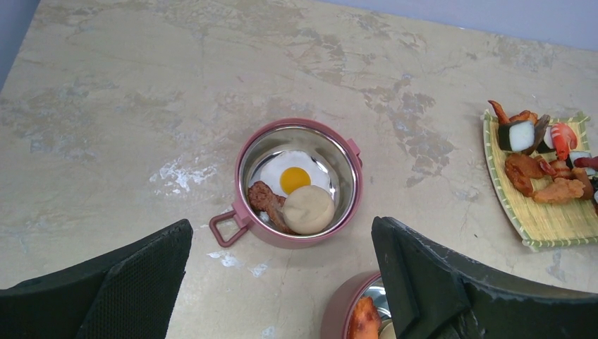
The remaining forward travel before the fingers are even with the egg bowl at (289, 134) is 20.3 centimetres.
